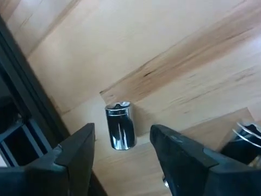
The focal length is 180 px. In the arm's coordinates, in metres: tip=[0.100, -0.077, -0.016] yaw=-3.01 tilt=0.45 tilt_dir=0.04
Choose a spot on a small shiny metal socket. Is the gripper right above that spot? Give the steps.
Small shiny metal socket: at (121, 126)
Where the gripper would land: (126, 130)
Error right in the picture ≈ 0.000 m
Error up in the picture ≈ 0.006 m
Picture right, in the arm's axes = (cos(yaw), sin(yaw)) = (cos(-3.01), sin(-3.01)) = (-0.991, -0.131)
Picture up, in the arm's axes = (-sin(yaw), cos(yaw)) = (0.131, -0.991)
Move = error right × picture right + error up × picture up = 0.000 × (-0.991, -0.131) + 0.006 × (0.131, -0.991) = (0.001, -0.006) m
Target = tip + move = (0.100, -0.077) + (0.001, -0.006) = (0.101, -0.083) m
Length of the move = √(0.001² + (-0.006)²) = 0.006 m
Lined up (within 0.02 m)? 0.006 < 0.02, so yes
